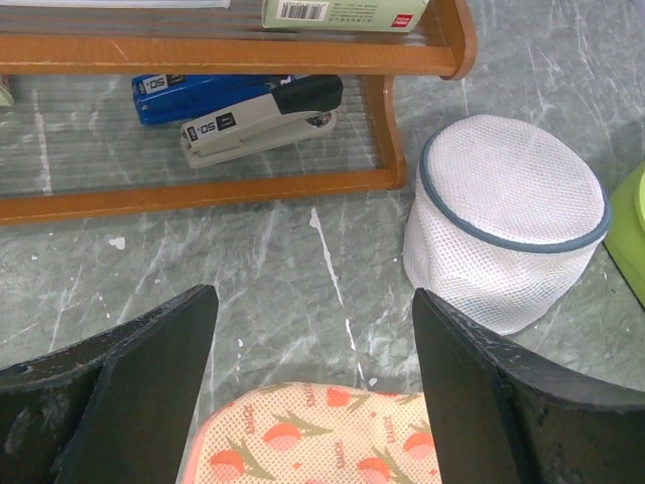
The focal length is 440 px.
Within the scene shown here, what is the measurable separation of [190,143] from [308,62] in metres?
0.135

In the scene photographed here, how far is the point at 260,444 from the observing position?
32.6cm

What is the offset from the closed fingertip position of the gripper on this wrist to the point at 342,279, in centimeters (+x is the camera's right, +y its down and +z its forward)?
(2.2, 1.8, 27.4)

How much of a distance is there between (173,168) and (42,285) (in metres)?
0.145

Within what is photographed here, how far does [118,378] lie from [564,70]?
2.222 ft

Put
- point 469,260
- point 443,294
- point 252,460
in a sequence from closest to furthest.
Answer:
1. point 252,460
2. point 469,260
3. point 443,294

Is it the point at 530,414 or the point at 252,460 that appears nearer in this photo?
the point at 530,414

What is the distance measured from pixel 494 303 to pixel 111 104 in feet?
1.280

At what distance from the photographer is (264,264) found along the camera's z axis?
40.6 centimetres

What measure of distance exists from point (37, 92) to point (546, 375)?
453 mm

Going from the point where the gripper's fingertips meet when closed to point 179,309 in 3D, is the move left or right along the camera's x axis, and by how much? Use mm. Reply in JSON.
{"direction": "left", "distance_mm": 35}

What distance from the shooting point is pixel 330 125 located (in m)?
0.434

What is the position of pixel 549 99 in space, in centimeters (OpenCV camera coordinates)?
(29.9, -18.7, 56.3)

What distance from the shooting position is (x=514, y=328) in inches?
16.42

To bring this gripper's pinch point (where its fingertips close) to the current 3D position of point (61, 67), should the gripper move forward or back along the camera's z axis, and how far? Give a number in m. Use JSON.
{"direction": "forward", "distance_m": 0.092}

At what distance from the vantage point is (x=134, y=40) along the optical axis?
0.834ft

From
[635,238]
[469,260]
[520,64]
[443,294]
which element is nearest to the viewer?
[469,260]

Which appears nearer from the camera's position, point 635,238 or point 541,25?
point 635,238

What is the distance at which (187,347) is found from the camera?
0.404ft

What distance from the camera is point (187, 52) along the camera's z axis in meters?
0.262

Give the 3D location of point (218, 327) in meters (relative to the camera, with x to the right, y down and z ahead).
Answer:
(-0.091, 0.074, 0.381)

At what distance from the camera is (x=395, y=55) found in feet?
1.008

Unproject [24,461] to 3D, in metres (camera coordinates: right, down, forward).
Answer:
(-0.042, 0.031, 0.061)

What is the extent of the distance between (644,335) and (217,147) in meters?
0.532

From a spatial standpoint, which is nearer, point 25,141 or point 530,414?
point 530,414

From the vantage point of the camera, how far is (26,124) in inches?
14.86

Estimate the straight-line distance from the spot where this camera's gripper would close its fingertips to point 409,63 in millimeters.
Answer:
227
